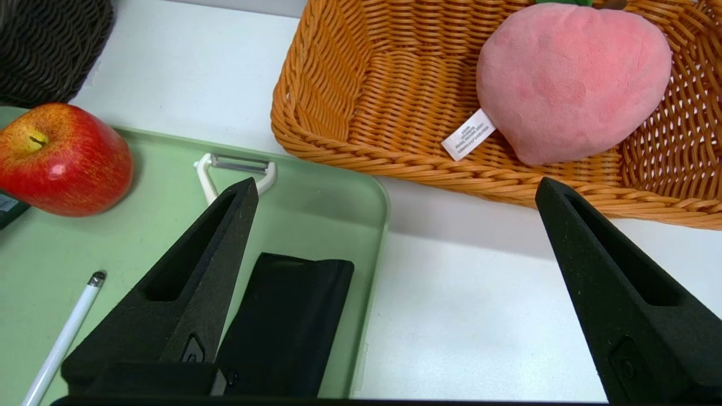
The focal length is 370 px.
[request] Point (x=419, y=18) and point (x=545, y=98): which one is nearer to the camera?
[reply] The nearer one is point (x=545, y=98).
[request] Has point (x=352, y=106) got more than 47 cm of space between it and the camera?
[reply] no
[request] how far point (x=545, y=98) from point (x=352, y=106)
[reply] I'd say 15.1 cm.
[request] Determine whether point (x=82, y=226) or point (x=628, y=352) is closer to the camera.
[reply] Point (x=628, y=352) sits closer.
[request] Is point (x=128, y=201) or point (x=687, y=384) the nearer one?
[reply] Point (x=687, y=384) is nearer the lens.
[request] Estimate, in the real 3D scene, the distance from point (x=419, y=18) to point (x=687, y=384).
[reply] Best guess: 32.0 cm.
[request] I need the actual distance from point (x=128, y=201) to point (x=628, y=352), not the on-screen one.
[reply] 34.4 cm
